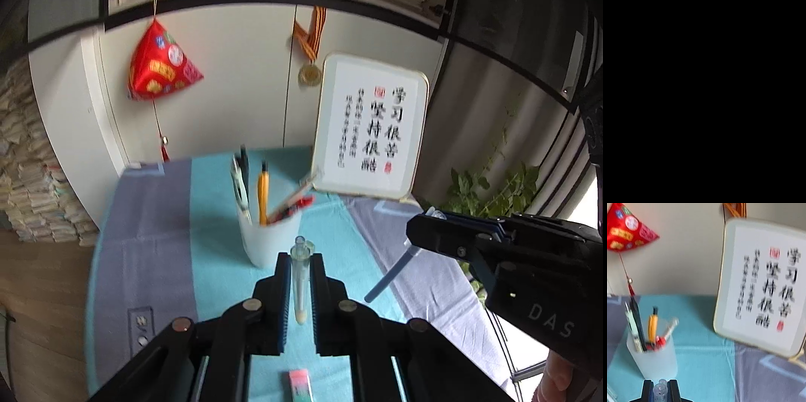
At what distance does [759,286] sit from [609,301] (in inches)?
16.99

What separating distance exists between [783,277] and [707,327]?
0.20 m

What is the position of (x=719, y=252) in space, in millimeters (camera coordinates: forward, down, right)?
(635, -177, 52)

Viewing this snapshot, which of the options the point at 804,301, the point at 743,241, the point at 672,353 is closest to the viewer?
the point at 672,353

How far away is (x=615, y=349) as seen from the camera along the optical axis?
0.35 meters

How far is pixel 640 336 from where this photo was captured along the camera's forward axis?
269 mm

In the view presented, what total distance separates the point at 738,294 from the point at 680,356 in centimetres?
16.5

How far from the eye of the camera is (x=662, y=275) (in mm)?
708

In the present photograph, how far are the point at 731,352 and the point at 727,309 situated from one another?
0.08 m

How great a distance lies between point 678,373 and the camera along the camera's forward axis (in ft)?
1.02

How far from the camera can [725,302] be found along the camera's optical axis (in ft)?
1.20

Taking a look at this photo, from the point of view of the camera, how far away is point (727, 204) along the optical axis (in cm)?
51.7

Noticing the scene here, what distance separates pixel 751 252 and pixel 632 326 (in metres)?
0.25

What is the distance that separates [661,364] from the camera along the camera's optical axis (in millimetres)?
260

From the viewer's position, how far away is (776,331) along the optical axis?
0.34 m

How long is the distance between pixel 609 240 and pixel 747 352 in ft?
1.54

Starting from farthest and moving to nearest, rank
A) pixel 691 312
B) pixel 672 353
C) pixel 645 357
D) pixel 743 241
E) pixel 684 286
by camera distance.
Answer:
1. pixel 684 286
2. pixel 691 312
3. pixel 743 241
4. pixel 672 353
5. pixel 645 357

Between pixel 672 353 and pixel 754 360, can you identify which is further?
pixel 754 360

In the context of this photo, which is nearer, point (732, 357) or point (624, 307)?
point (732, 357)

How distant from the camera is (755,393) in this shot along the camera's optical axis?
0.915 feet

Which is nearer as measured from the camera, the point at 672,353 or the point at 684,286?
the point at 672,353

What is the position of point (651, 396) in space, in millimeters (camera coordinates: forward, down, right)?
(90, 54, -30)

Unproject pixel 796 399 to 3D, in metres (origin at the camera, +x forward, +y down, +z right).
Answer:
(0.265, 0.157, 0.174)
